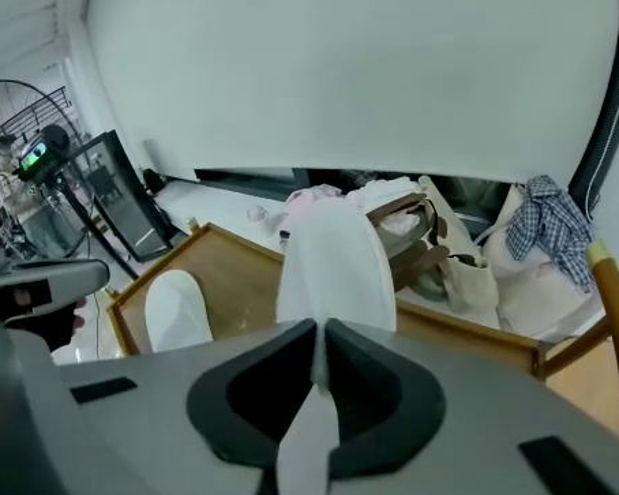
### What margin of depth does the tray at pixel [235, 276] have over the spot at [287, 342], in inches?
10.3

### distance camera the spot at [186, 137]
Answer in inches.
35.1

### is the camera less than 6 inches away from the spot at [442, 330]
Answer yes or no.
no

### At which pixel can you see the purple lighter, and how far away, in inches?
purple lighter not found

